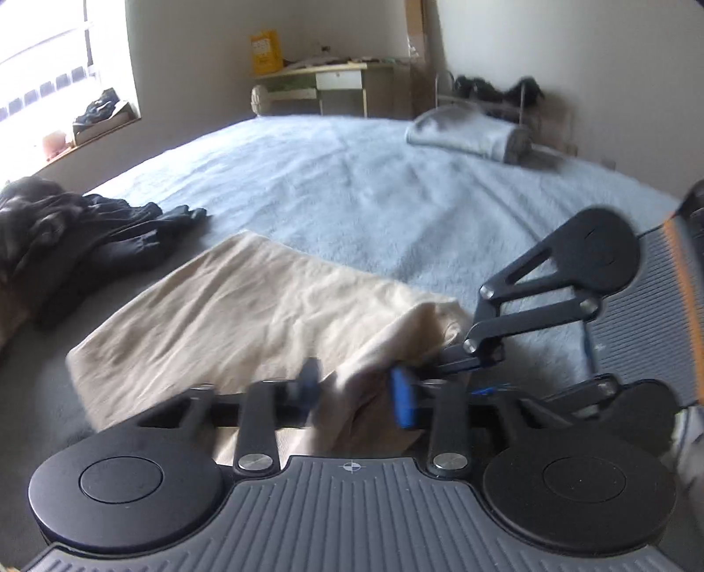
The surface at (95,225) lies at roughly 34.1cm from the camera.
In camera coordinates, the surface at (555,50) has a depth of 106.6cm.
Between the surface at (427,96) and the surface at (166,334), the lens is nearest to the surface at (166,334).
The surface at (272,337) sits 22.2cm from the camera.
